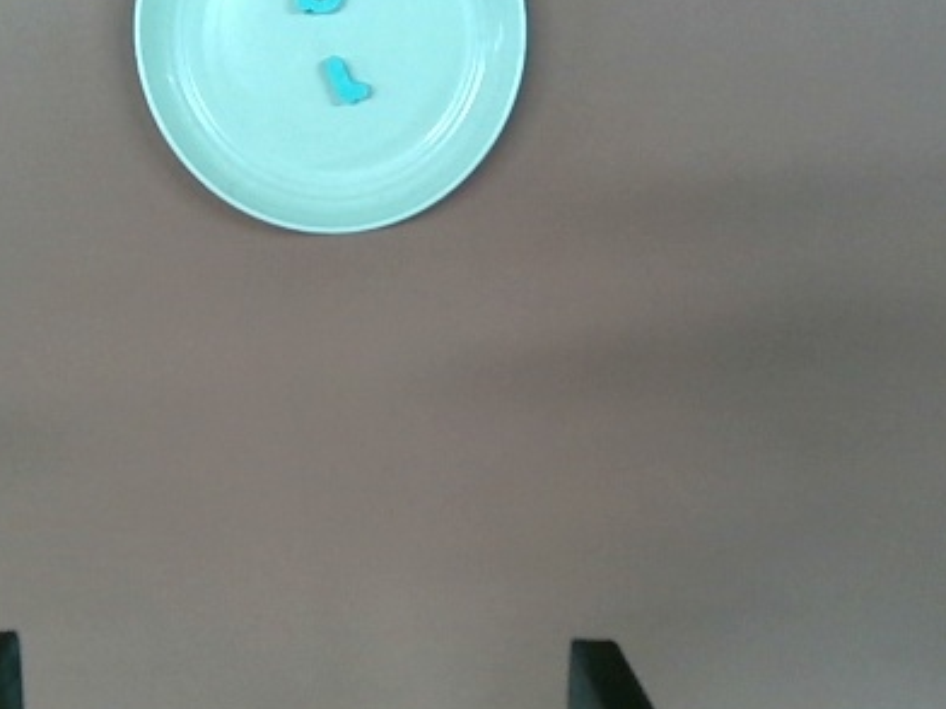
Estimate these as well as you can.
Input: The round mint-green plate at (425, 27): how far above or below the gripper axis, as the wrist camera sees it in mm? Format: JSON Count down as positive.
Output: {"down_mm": -174}
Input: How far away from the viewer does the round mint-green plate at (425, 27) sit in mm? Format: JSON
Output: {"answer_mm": 491}
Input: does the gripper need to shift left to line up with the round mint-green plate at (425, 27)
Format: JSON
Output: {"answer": false}
